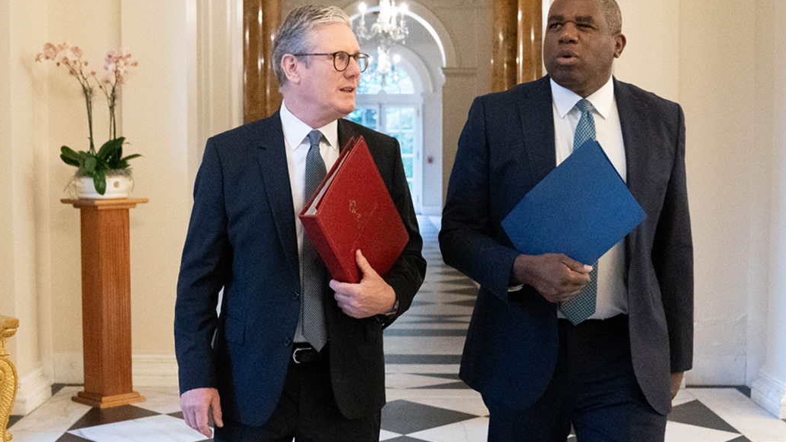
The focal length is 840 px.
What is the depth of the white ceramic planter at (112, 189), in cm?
500.4
